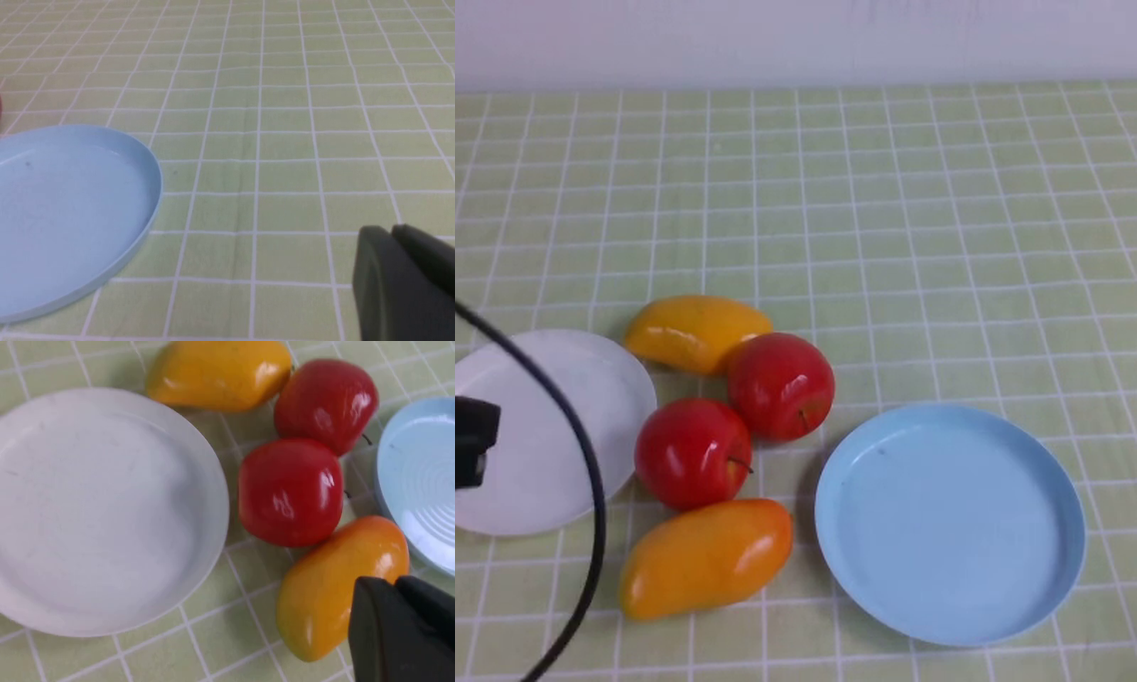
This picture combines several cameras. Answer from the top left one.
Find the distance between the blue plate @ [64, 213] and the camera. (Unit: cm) 32.8
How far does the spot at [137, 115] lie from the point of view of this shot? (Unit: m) 0.429
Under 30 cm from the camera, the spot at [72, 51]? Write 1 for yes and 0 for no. 0
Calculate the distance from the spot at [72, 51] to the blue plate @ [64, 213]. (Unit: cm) 29.8
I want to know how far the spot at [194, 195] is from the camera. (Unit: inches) 13.2
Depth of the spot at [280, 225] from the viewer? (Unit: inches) 12.0
